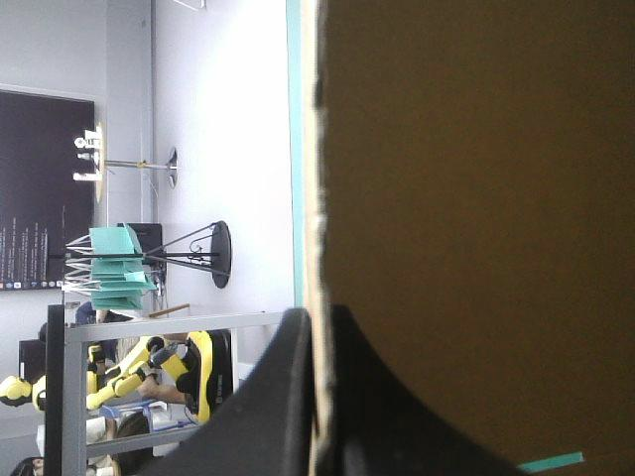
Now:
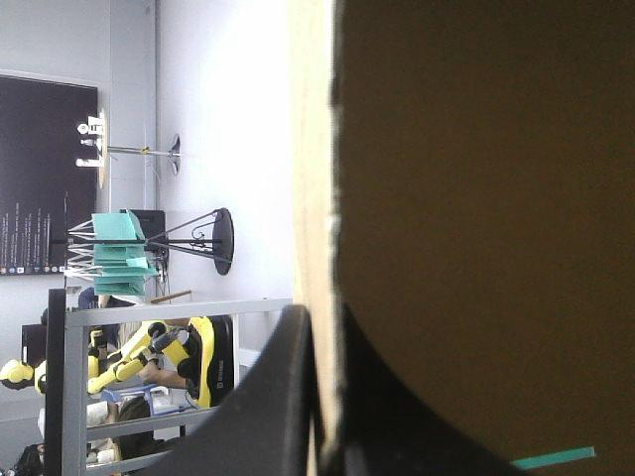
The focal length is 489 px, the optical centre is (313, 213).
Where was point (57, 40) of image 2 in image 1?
[53, 55]
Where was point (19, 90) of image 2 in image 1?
[16, 106]
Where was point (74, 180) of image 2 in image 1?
[72, 195]
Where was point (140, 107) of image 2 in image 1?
[137, 121]
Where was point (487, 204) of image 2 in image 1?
[478, 254]
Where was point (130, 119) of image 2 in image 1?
[127, 133]
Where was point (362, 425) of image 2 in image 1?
on the gripper
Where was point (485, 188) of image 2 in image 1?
[476, 240]
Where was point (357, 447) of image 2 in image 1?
on the gripper
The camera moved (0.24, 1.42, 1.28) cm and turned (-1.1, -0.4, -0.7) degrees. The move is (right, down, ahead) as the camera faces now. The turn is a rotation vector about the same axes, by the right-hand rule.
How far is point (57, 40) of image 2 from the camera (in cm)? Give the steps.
Same point in image 1: (53, 55)
Lens distortion: small
With the camera's turn undone = (53, 55) rotated by (1.1, 0.4, 0.7) degrees = (58, 42)
Parallax in y = 42 - 40 = 2 px, too small to triangulate
Depth: about 353.5 cm
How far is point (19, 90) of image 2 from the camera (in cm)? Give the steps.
Same point in image 1: (16, 106)
Lens distortion: small
With the camera's turn undone = (16, 106) rotated by (1.1, 0.4, 0.7) degrees = (21, 93)
Parallax in y = 93 - 90 = 3 px, too small to triangulate
Depth: about 338.0 cm
